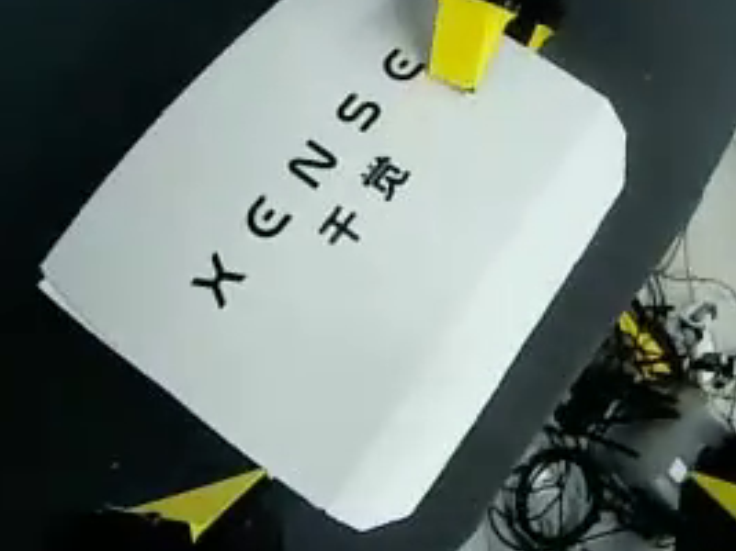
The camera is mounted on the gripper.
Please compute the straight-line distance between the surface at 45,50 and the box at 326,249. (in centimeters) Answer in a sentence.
They're about 17.3 centimeters apart.
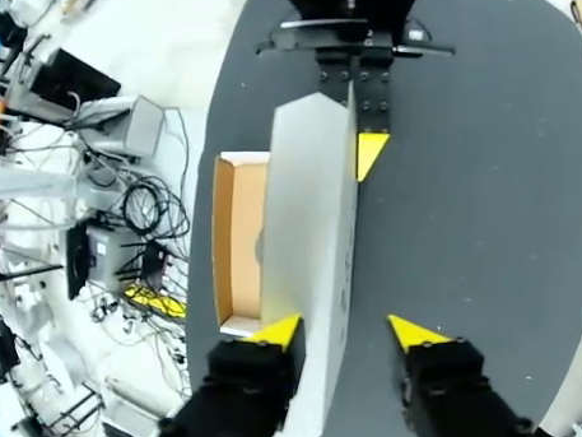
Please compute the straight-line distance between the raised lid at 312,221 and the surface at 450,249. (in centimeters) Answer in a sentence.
They're about 23.2 centimeters apart.
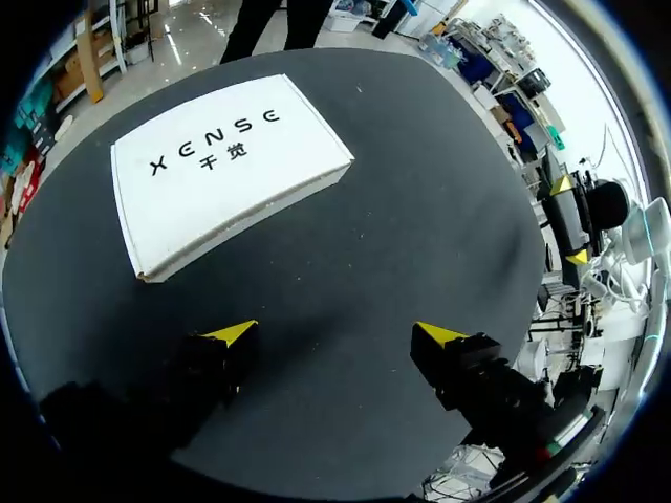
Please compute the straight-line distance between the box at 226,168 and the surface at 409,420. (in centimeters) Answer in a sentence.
They're about 30.4 centimeters apart.
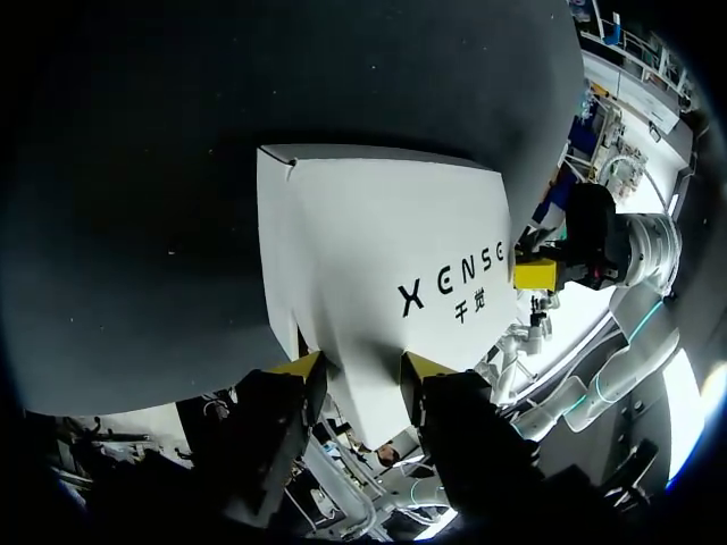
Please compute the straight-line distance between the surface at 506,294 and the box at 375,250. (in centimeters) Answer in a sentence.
They're about 18.0 centimeters apart.
